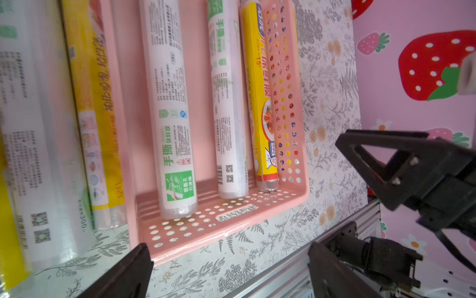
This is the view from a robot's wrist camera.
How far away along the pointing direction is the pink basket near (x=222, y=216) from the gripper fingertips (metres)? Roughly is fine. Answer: I'd say 0.10 metres.
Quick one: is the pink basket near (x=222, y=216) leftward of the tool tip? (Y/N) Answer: Y
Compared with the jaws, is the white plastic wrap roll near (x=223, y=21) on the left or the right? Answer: Left for the white plastic wrap roll near (x=223, y=21).
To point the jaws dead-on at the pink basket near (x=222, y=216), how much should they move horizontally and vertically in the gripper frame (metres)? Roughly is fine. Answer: The sideways and vertical offset from the gripper's axis to the pink basket near (x=222, y=216) is 0.01 metres to the left and 0.08 metres down.
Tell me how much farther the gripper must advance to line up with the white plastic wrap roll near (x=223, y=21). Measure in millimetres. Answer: Approximately 235 millimetres.
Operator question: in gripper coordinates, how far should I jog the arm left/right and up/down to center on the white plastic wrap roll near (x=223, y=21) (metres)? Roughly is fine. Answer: You'd move 0.01 metres to the left and 0.14 metres up.
